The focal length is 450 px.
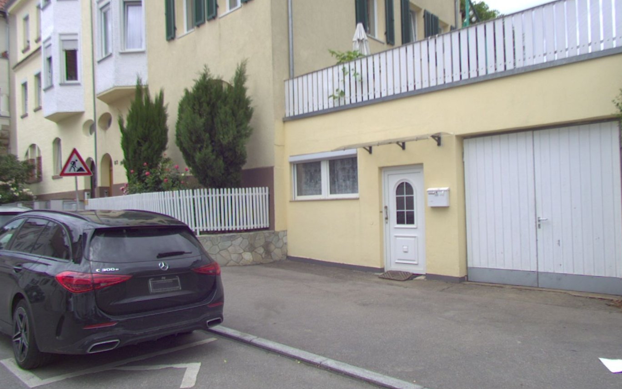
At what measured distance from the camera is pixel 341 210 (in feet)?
30.6

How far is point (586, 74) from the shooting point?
6354 millimetres

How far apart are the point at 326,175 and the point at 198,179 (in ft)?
10.8

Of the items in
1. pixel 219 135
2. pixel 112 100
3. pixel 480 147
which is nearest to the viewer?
pixel 480 147

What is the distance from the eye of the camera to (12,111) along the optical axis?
87.5 ft

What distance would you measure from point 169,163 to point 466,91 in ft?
27.1

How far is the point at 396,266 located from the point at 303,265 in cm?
224

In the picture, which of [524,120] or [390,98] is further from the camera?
[390,98]

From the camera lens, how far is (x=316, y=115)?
9772 mm

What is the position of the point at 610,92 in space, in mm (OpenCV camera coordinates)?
(4114, -1358, 6144)

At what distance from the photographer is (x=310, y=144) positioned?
390 inches

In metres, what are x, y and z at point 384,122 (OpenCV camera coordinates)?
(1.41, -1.34, 8.63)

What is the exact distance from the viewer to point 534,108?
6793 mm

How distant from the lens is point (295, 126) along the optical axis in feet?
33.6

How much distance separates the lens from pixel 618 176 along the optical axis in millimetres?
6238

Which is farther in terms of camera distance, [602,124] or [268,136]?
[268,136]

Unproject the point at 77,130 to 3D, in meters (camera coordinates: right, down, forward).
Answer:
(-9.25, -2.46, 18.23)

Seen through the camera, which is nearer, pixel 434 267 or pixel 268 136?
pixel 434 267

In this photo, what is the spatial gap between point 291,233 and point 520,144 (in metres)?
5.21

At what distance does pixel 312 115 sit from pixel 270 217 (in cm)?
239

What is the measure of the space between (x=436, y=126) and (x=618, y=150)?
2713mm

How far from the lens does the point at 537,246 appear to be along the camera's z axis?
695 cm

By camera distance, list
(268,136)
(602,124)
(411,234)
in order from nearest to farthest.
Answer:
(602,124)
(411,234)
(268,136)
